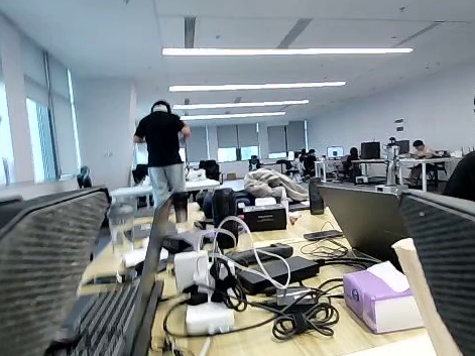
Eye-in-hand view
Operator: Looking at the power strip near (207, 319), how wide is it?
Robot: I'd put it at 8.8 cm.
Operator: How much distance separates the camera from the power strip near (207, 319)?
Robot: Its depth is about 57.3 cm.
